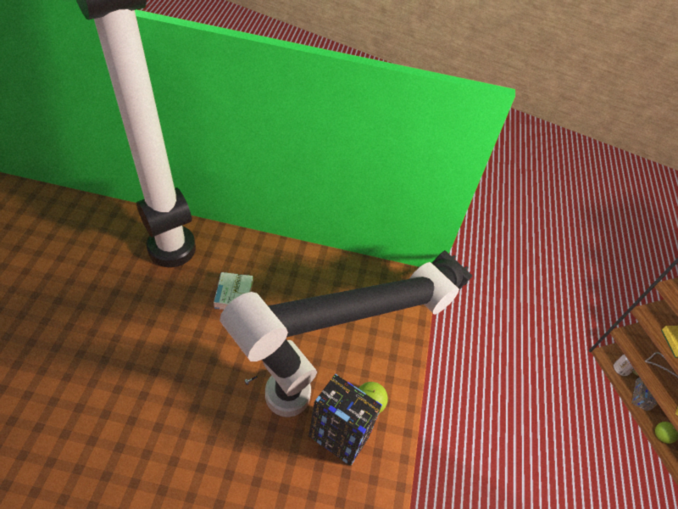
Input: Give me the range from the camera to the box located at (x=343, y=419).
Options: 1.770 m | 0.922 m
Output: 0.922 m
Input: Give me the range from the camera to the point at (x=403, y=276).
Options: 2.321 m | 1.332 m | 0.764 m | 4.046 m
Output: 1.332 m
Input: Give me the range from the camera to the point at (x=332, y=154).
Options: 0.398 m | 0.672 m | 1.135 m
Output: 1.135 m
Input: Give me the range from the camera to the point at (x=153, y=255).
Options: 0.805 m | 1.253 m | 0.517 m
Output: 1.253 m
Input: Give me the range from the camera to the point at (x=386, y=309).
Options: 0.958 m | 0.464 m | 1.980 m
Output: 0.958 m
